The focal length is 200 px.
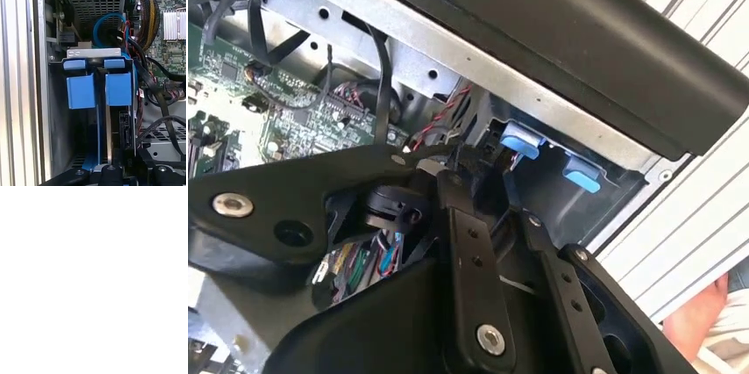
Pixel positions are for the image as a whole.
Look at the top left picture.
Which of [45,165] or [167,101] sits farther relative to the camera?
[167,101]

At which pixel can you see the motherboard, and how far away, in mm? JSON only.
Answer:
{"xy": [178, 57], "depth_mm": 282}

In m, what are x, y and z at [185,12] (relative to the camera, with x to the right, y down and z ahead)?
(0.135, -0.118, 0.272)

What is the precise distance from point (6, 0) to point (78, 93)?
26.0 centimetres

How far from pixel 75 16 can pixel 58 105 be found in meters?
0.094

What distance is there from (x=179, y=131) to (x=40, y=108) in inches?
7.69

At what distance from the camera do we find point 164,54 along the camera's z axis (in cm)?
28.2

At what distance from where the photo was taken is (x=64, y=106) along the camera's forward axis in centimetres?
20.6

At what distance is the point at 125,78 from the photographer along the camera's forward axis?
156 millimetres

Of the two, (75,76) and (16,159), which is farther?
(16,159)

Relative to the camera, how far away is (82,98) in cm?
16.0

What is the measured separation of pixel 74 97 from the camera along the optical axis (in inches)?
6.30

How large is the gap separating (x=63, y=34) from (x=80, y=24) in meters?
0.060

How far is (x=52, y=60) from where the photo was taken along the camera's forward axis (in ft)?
0.539

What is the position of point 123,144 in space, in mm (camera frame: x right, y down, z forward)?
(26, 44, 163)

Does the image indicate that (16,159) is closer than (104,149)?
No

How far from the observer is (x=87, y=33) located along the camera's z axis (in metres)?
0.260

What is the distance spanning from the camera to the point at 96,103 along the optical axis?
0.164 m
